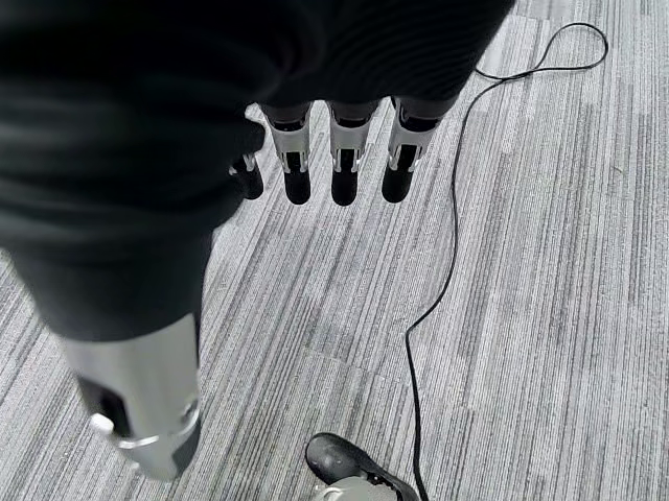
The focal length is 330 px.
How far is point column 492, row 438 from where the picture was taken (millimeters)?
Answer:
Roughly 545 mm.
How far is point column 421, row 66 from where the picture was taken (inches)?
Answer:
I'd estimate 2.7 in.
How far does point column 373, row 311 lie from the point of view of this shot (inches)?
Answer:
It's roughly 24.7 in from the lens.
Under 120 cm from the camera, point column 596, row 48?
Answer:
yes
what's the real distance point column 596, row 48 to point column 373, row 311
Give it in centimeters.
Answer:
They're about 84.6 cm apart.
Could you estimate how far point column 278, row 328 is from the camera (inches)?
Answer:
Depth: 24.9 in.
